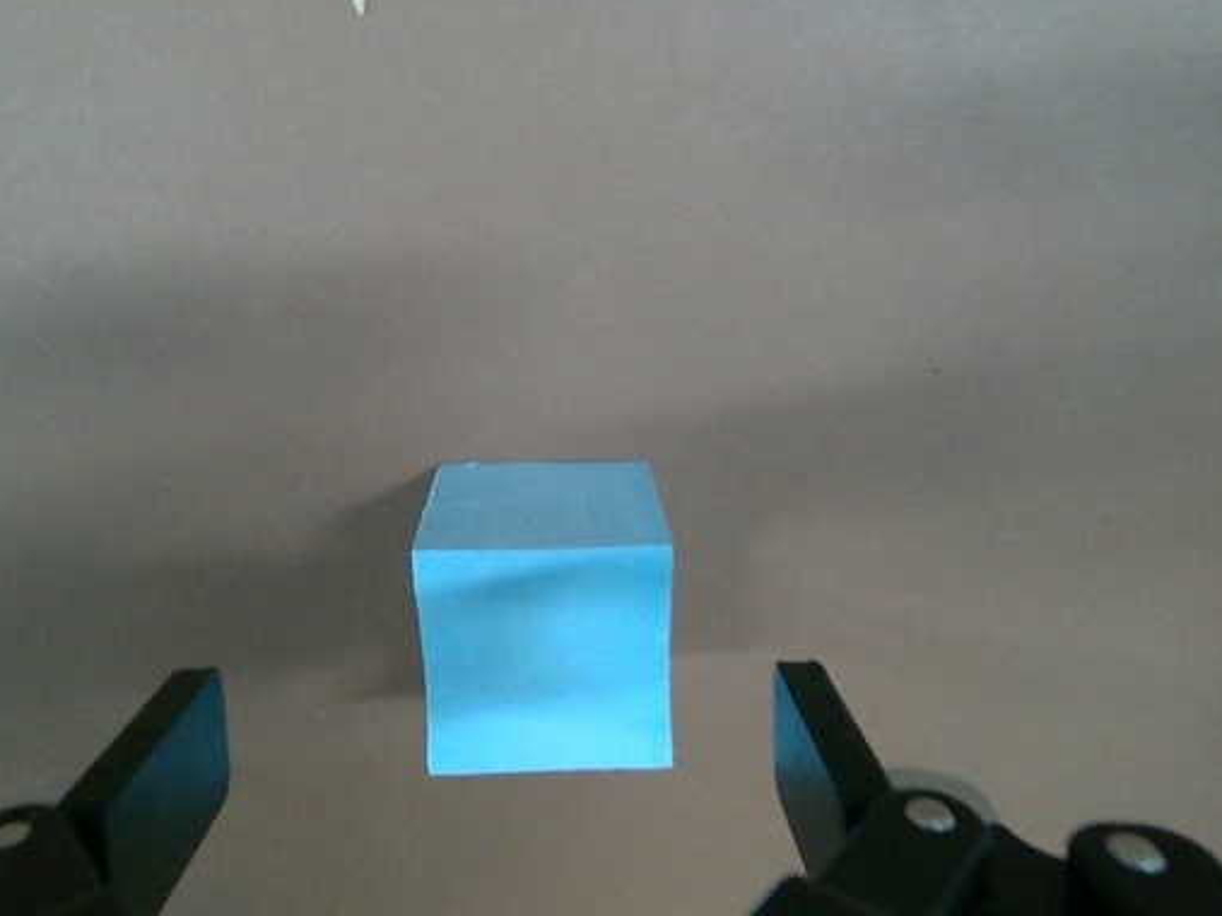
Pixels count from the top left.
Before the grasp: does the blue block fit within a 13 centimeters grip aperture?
yes

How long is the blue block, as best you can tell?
8.1 centimeters.

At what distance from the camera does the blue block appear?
21.0 centimeters.

